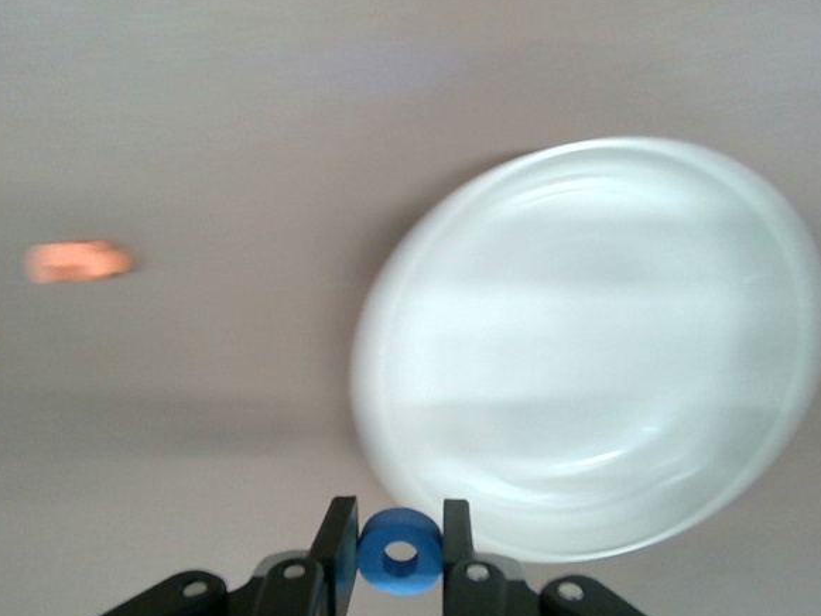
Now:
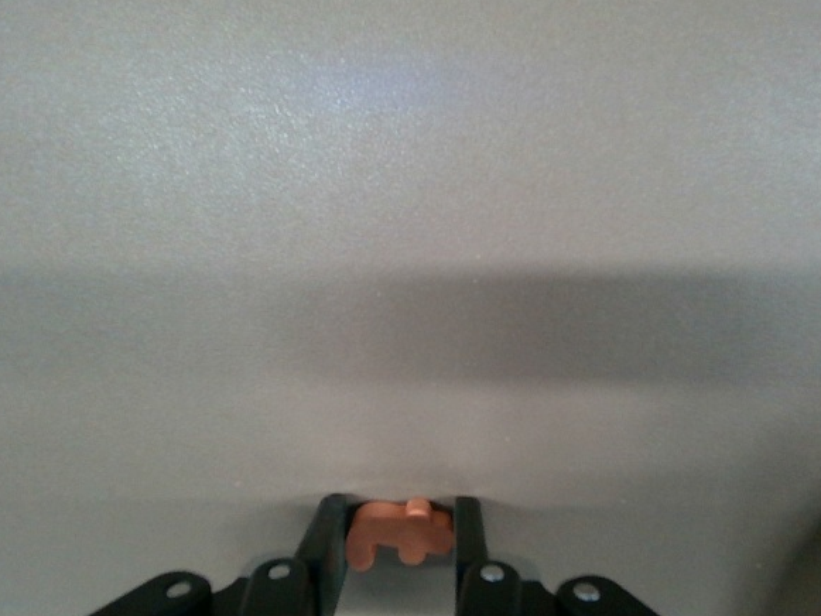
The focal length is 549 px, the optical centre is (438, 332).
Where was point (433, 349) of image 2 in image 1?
[63, 127]
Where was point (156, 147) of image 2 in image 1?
out of view
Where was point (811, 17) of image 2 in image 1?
out of view
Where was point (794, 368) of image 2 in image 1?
[315, 147]
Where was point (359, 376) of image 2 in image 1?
[12, 146]
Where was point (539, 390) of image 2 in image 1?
[144, 159]
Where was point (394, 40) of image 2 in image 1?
out of view
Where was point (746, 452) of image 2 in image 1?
[292, 207]
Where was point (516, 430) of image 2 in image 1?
[133, 189]
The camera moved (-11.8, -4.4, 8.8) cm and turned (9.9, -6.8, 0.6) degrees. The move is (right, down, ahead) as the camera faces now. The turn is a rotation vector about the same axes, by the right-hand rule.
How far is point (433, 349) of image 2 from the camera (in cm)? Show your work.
In image 1: (63, 127)
Lens distortion: small
Corrected for the turn = (63, 127) rotated by (-9.9, 6.8, -0.6) degrees = (164, 243)
Shift in x = 164 - 433 = -269 px
Pixels from centre = 164 - 438 = -274 px
Depth = (focal length × move right - pixels from centre × move ahead) / shift = (549 × (-11.8) - (-274) × 8.8) / (-269) = (-6478.2 - (-2411.2)) / (-269) = -4067 / (-269) = 15.1 cm
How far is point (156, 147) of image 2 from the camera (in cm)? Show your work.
In image 1: out of view, so can't triangulate
Depth ≈ 14.2 cm
